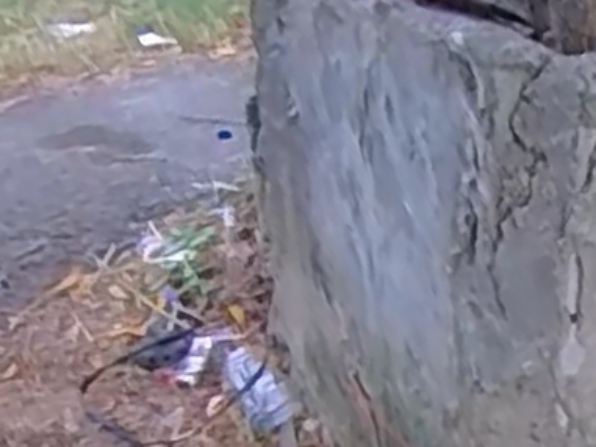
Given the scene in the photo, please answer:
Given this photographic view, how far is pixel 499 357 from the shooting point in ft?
3.41

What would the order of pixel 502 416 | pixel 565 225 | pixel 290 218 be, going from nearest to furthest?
pixel 565 225
pixel 502 416
pixel 290 218

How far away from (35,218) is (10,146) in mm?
453

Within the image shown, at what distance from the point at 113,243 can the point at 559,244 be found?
112.3cm

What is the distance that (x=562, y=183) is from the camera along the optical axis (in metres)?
0.95

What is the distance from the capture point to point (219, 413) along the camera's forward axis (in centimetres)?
151.8

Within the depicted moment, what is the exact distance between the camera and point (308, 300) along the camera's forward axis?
4.997 ft

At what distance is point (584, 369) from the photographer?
3.331 feet

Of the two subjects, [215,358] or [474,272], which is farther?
[215,358]

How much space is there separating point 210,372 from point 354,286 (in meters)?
0.38

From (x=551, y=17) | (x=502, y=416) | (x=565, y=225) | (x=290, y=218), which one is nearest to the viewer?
(x=565, y=225)

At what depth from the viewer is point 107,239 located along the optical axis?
1.97 meters

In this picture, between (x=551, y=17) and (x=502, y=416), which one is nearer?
(x=502, y=416)

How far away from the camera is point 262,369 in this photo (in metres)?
1.55

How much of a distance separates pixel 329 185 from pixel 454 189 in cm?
33.8

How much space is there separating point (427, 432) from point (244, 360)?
1.456 feet

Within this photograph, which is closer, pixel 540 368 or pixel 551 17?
pixel 540 368

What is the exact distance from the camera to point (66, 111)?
2704 mm

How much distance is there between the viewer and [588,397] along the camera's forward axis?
1.03m

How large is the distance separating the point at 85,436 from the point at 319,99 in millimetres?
579

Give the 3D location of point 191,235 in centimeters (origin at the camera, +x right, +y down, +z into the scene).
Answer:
(-18.3, 2.1, 193.8)

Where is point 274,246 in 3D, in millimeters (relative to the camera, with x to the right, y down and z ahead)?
(-34, 34, 1631)

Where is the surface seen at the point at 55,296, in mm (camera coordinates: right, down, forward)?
(-385, 117, 1798)
